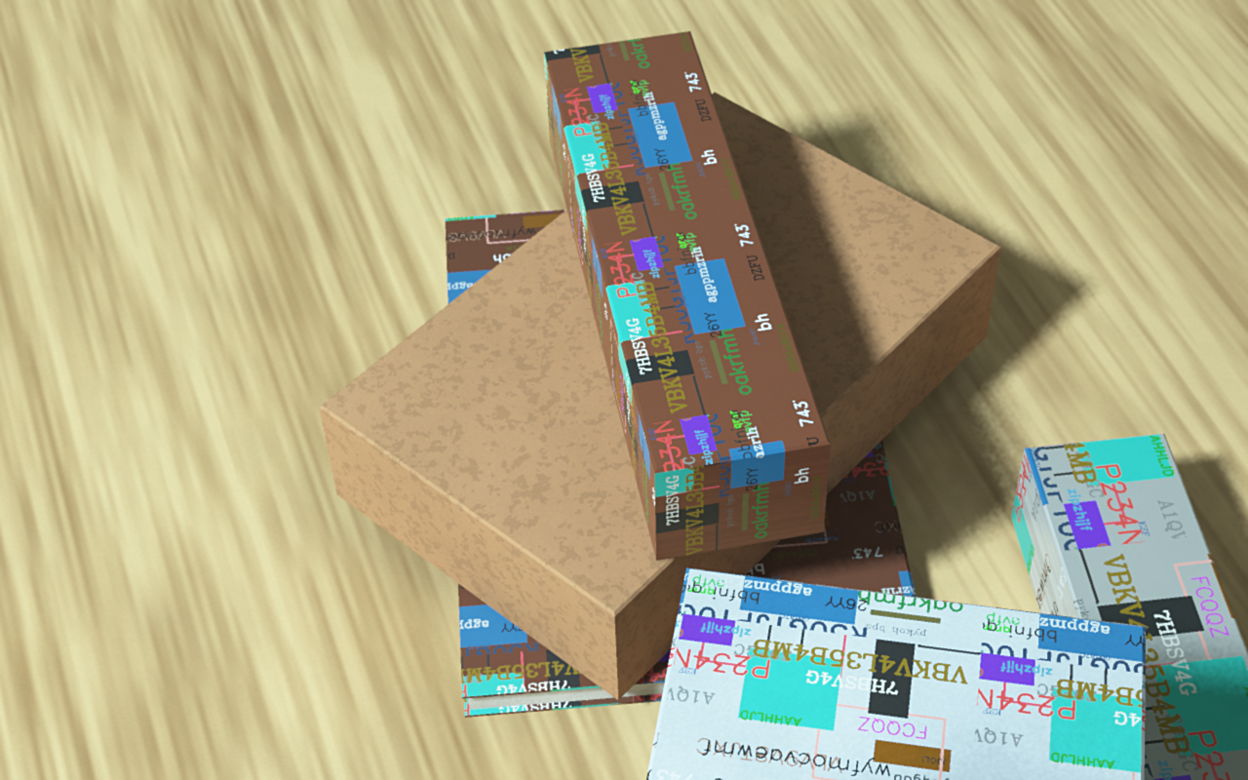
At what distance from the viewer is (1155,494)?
61.8 cm

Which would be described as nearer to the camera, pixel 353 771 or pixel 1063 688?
pixel 1063 688

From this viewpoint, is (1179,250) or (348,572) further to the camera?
(1179,250)

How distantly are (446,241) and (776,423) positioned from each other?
209mm

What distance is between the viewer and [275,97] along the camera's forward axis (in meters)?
0.80

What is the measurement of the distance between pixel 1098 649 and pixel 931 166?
14.25 inches

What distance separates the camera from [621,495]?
23.55 inches

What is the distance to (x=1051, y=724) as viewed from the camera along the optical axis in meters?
0.42

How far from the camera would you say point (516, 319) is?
645mm

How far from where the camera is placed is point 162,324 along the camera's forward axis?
0.72 meters

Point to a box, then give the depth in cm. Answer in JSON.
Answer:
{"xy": [540, 425], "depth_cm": 61.6}

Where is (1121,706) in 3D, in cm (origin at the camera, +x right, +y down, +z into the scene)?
(10.2, 6.5, 42.4)

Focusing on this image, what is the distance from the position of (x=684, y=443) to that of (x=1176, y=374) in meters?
0.22

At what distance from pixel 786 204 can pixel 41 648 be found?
0.27 metres

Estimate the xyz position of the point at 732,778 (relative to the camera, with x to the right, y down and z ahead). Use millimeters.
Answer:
(22, 78, 415)

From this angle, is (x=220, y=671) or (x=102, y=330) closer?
(x=220, y=671)

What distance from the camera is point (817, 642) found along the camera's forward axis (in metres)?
0.44

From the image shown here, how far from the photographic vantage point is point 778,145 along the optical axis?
0.69 m
